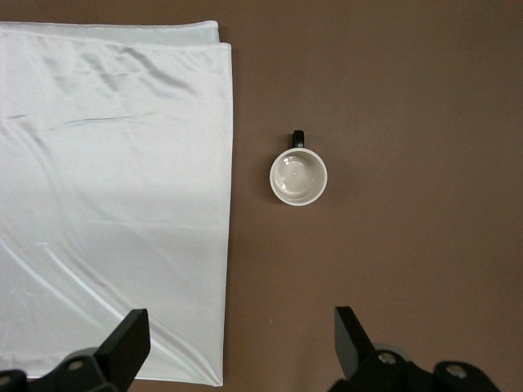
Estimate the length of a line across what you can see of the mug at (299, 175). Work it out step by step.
Actual span ≈ 10.5 cm
Endpoints: (282, 201), (315, 152)
Apparent span = √((315 - 282)² + (201 - 152)²) = 59 px
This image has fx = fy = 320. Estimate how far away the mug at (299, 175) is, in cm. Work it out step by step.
Depth = focal length · actual span / apparent span = 320 · 10.5 / 59 = 56.9 cm
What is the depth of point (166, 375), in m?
0.66
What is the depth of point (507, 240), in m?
0.61
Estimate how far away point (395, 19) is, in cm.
56.4
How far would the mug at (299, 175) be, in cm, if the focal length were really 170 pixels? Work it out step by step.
Depth = focal length · actual span / apparent span = 170 · 10.5 / 59 = 30.3 cm
